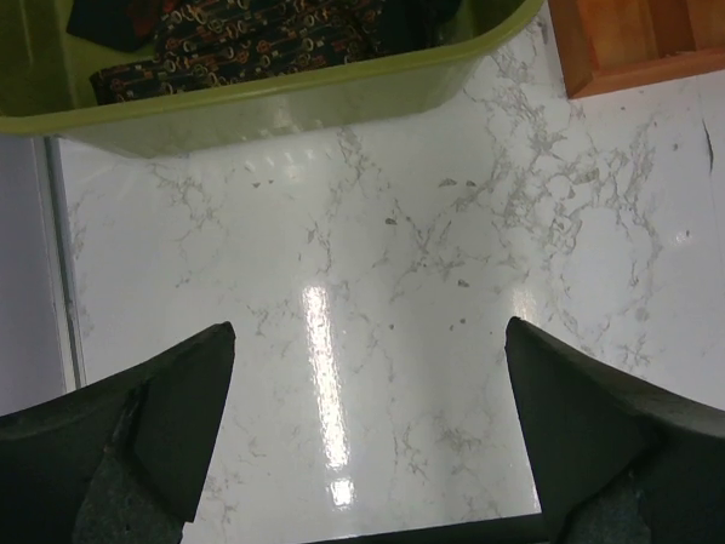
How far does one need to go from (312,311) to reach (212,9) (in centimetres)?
26.0

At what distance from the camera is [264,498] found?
1.419ft

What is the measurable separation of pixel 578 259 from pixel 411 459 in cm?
23.6

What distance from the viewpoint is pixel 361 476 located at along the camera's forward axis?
1.413ft

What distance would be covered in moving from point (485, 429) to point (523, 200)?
210mm

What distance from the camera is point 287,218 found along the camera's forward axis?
43.0 centimetres

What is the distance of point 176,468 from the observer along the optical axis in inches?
4.18

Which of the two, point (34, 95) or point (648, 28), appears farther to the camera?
point (648, 28)

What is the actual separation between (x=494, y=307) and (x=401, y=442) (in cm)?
14.8

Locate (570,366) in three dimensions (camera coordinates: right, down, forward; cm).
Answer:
(4.5, 2.0, 10.1)

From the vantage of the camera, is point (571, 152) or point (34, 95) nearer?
point (34, 95)

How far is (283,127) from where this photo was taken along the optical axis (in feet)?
1.281

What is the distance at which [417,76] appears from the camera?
299mm

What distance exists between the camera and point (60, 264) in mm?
438

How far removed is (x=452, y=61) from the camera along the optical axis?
0.858 feet

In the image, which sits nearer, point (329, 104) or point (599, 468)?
point (599, 468)

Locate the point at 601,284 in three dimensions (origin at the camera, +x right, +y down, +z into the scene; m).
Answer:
(0.217, 0.011, 0.425)

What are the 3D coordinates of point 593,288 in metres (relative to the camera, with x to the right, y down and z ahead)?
(0.210, 0.015, 0.425)

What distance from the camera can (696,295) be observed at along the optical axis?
424mm

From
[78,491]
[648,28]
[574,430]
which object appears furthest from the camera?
[648,28]

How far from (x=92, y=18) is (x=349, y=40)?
221 millimetres

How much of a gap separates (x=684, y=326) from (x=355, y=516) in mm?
347

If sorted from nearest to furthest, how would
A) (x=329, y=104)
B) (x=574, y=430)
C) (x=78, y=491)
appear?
(x=78, y=491) → (x=574, y=430) → (x=329, y=104)
